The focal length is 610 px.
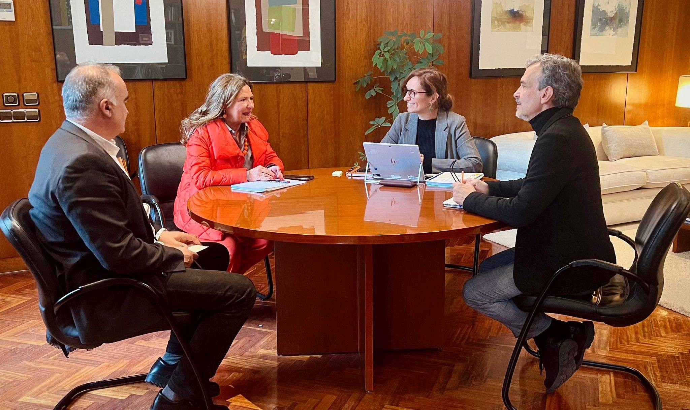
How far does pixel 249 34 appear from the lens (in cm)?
471

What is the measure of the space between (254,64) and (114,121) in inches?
106

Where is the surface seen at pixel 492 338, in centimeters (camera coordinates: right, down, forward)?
(79, 71, 324)

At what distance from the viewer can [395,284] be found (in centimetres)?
295

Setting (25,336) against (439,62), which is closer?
(25,336)

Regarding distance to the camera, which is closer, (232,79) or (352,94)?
(232,79)

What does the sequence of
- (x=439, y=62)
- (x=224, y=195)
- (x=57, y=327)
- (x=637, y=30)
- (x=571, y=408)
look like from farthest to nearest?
(x=637, y=30), (x=439, y=62), (x=224, y=195), (x=571, y=408), (x=57, y=327)

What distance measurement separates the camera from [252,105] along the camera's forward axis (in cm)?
354

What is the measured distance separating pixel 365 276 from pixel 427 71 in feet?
5.34

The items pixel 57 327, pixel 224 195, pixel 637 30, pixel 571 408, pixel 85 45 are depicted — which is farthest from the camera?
pixel 637 30

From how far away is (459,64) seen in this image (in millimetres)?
5719

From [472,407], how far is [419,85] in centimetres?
192

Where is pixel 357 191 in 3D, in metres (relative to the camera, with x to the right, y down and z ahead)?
(0.07, -0.07, 3.07)

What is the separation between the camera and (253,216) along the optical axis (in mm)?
2529

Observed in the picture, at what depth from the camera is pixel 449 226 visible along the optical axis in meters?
2.34

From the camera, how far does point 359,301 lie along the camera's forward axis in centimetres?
288

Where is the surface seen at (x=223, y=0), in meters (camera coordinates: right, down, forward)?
(-0.91, -1.53, 4.57)

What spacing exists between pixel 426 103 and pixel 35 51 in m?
2.62

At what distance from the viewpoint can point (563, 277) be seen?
235 cm

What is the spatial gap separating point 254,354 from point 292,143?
7.78 ft

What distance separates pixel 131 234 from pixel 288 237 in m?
0.55

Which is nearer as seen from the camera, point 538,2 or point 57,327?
point 57,327

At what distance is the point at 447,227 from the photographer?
232 centimetres
